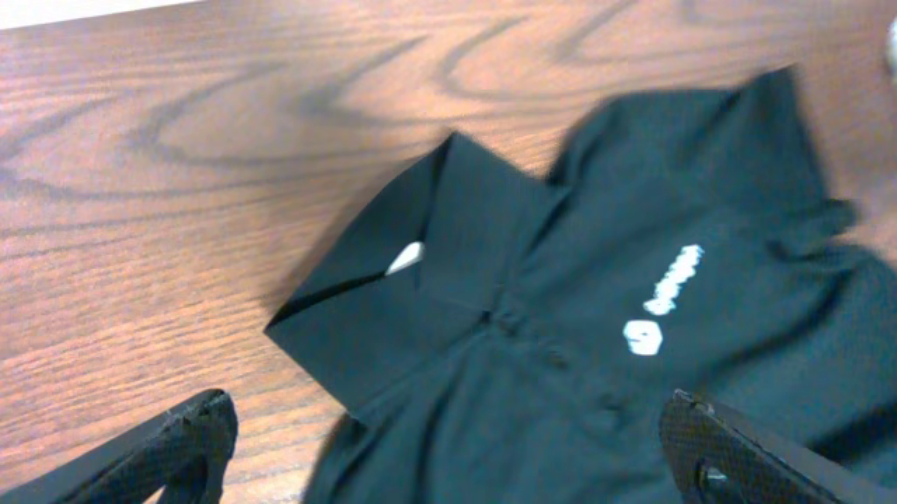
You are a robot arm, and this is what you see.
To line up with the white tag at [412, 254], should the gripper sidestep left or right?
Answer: left
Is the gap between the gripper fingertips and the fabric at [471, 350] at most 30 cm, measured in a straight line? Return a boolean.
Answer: True
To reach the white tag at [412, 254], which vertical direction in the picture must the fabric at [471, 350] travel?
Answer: up
